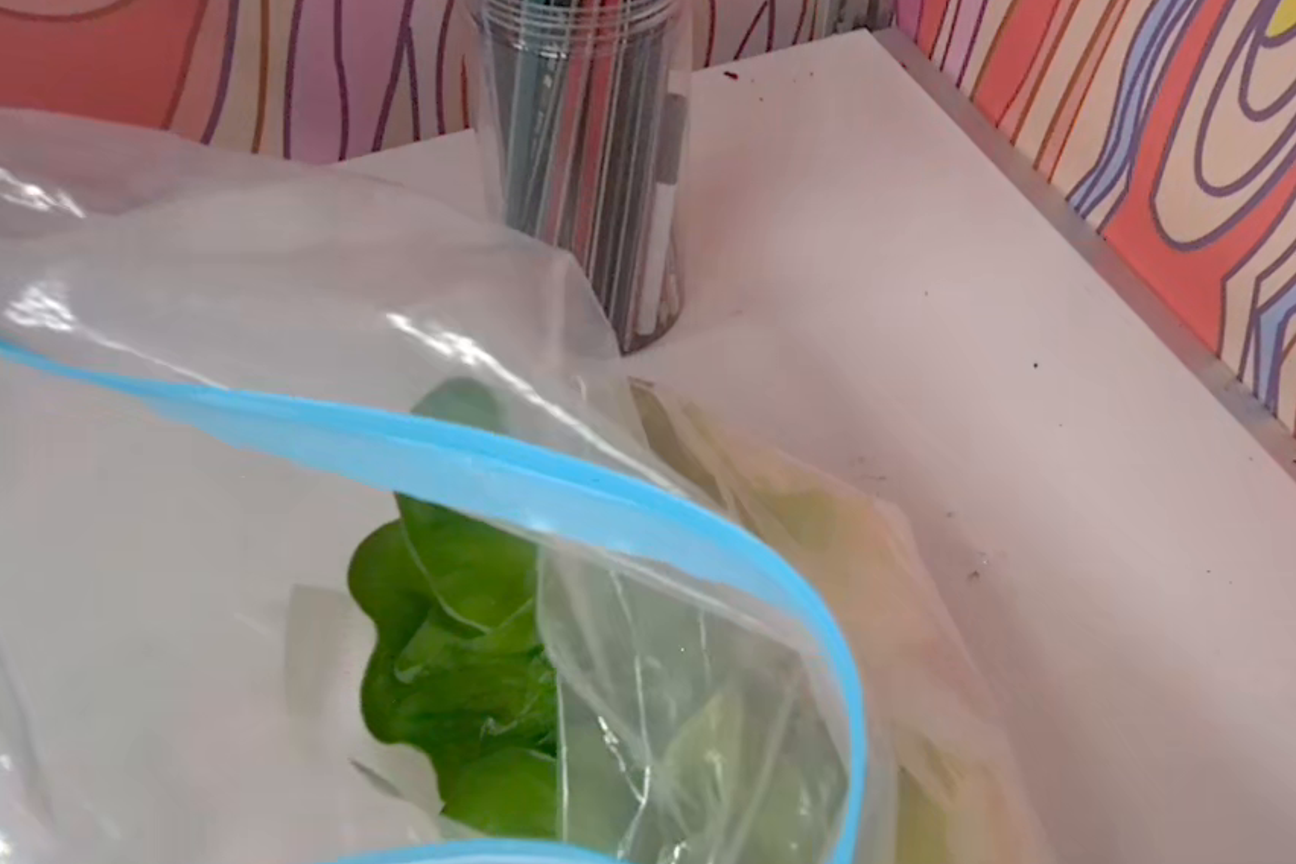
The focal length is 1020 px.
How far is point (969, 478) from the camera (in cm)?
44.4
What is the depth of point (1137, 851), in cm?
36.0
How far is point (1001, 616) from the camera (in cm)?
40.7
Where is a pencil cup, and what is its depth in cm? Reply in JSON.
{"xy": [575, 73], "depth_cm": 36.2}
